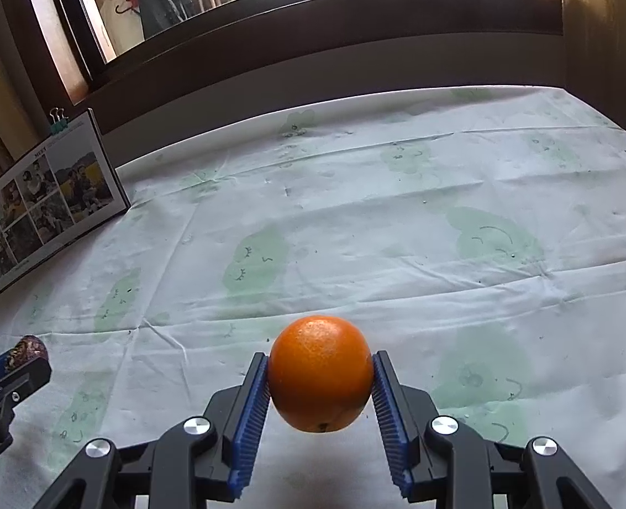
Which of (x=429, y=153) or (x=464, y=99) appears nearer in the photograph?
(x=429, y=153)

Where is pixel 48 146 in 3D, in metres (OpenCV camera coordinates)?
(-0.338, -0.145, 0.323)

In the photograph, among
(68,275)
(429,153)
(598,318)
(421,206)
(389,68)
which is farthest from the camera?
(389,68)

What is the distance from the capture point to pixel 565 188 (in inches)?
7.76

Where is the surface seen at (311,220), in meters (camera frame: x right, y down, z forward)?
(-0.001, -0.024, 0.242)

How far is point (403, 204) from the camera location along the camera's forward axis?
229 millimetres

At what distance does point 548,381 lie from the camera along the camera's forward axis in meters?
0.113

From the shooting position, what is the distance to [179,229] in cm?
29.0

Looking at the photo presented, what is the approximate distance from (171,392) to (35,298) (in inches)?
11.02

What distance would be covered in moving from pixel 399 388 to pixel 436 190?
0.583ft

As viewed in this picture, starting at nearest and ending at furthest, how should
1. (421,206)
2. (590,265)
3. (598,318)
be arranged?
(598,318)
(590,265)
(421,206)

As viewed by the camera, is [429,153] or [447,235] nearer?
[447,235]

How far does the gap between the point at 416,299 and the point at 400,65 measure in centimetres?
58.3

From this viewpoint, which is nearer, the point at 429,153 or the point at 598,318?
the point at 598,318

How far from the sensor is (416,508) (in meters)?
0.094

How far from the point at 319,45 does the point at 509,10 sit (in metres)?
0.408

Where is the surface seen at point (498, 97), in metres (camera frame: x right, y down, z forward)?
(0.224, -0.195, 0.339)

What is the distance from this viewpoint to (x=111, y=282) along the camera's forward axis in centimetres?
26.3

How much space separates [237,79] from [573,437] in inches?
28.94

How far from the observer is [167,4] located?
1221mm

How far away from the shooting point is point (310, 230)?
0.768ft

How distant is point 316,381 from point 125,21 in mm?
1894

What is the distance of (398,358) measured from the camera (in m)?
0.145
